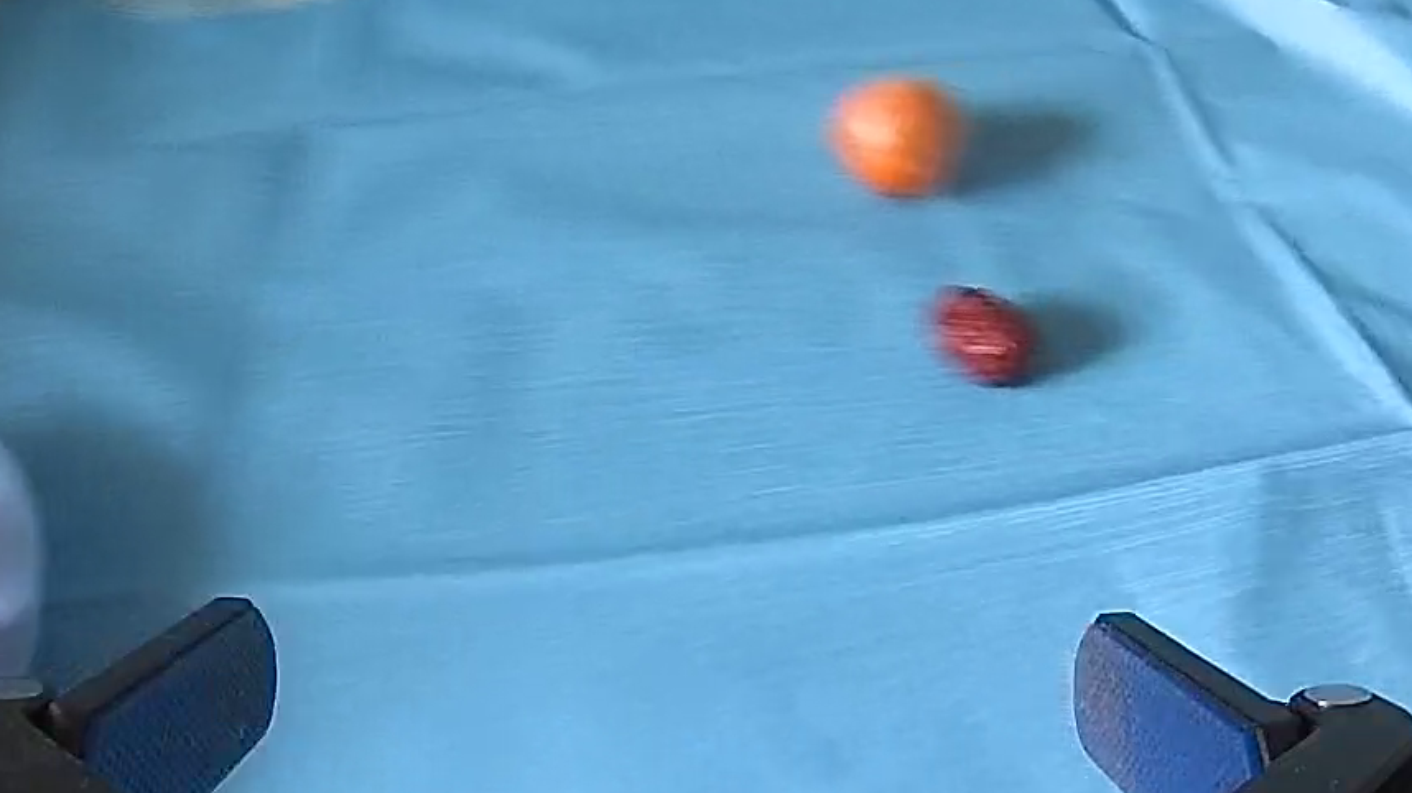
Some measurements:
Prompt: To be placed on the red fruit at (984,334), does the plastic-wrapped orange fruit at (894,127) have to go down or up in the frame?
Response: down

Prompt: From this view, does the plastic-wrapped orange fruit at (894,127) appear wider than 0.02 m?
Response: yes

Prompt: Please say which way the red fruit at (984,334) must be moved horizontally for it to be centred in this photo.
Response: left

